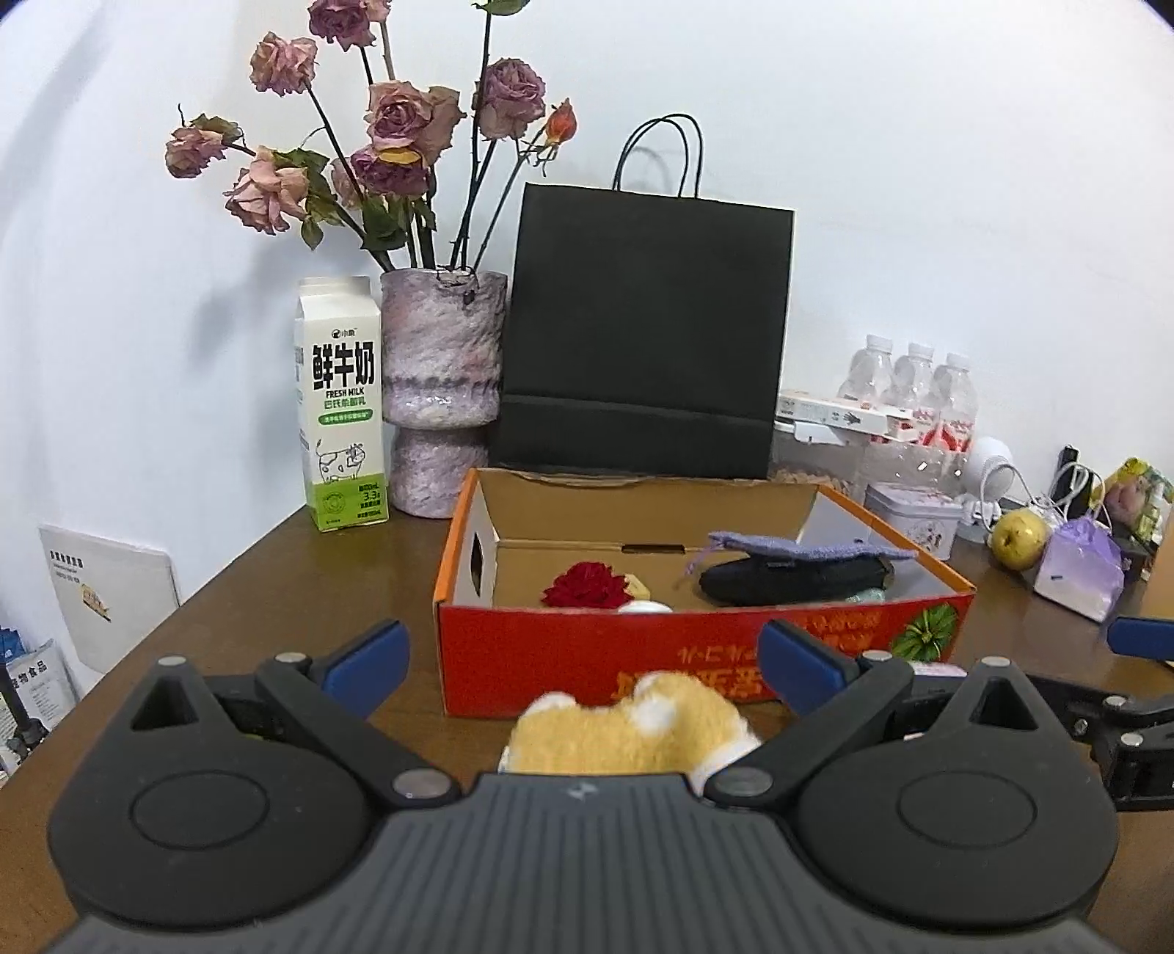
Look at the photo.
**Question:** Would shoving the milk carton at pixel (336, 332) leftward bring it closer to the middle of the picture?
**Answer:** no

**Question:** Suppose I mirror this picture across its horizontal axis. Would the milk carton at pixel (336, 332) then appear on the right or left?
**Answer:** left

